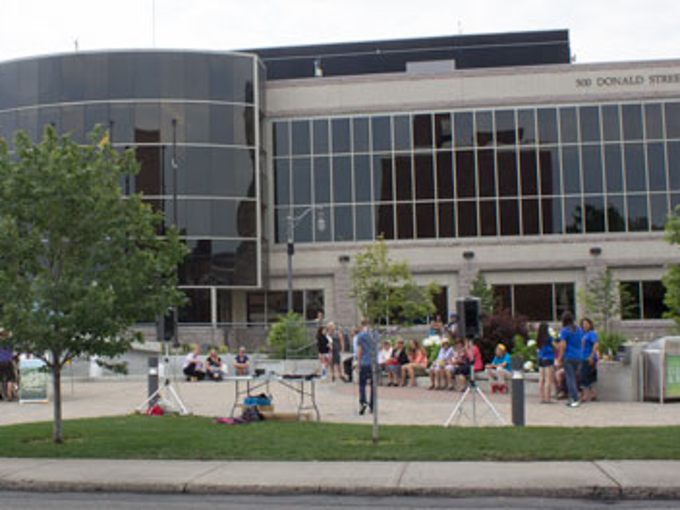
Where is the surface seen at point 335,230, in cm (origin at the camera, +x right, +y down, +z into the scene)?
(-25, -118, 4830)

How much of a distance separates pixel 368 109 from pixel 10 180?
36250 millimetres

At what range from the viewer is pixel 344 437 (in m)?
14.1

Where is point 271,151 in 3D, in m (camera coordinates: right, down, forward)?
(-3.44, -5.19, 49.17)

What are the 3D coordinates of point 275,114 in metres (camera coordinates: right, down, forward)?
(-3.24, -7.02, 49.10)

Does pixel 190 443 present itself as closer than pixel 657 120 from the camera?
Yes

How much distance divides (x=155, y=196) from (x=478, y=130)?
1583cm

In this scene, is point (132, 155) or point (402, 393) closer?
point (132, 155)

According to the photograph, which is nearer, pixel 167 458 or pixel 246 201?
pixel 167 458

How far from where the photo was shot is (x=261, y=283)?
47.1 m

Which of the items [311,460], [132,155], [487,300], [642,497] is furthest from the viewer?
[487,300]

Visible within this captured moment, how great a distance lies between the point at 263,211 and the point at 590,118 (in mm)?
16205

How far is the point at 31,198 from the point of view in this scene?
44.4 ft

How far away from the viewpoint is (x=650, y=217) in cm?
4724

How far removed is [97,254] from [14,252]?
115 cm

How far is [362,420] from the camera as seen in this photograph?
665 inches

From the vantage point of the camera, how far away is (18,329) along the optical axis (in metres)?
13.1

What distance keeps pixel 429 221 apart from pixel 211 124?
11495 mm

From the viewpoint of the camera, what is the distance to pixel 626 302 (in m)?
46.4

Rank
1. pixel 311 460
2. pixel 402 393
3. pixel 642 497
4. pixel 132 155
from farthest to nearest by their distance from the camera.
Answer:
1. pixel 402 393
2. pixel 132 155
3. pixel 311 460
4. pixel 642 497

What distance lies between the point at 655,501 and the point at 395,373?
49.9 feet

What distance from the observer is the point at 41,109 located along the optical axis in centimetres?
4532

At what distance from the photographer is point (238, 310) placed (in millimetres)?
47344
